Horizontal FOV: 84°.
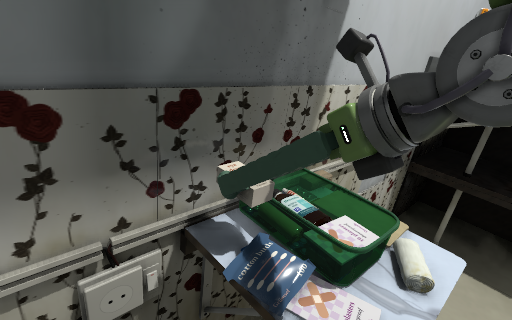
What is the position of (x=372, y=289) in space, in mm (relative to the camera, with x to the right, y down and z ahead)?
(172, 192, 422)

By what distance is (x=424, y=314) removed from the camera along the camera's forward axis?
39.3 centimetres

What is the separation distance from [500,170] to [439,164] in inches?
12.53

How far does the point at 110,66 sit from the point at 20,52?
0.084m

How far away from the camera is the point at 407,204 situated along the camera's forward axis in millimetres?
1614

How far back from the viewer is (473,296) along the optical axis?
109.6 cm

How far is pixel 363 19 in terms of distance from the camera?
2.197 ft

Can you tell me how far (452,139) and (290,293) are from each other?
1.629m

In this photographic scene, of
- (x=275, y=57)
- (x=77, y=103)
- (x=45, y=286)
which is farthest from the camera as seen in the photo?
(x=275, y=57)

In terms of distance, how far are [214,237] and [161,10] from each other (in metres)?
0.346

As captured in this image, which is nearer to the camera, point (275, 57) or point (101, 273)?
point (101, 273)

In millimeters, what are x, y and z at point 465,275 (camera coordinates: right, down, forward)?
(882, 486, 1201)

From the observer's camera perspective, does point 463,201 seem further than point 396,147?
Yes

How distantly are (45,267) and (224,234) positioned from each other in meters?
0.250

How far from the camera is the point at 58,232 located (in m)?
0.368

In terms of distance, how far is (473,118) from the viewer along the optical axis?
0.191m

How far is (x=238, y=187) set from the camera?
383mm

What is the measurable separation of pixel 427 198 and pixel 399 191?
463 millimetres

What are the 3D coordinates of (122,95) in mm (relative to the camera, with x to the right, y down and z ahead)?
(-168, -81, 359)

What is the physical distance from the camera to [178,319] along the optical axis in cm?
60.5

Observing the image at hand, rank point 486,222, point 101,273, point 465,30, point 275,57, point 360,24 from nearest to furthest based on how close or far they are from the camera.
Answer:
point 465,30, point 101,273, point 275,57, point 360,24, point 486,222

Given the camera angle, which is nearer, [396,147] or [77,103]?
[396,147]

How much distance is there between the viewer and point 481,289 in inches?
44.76
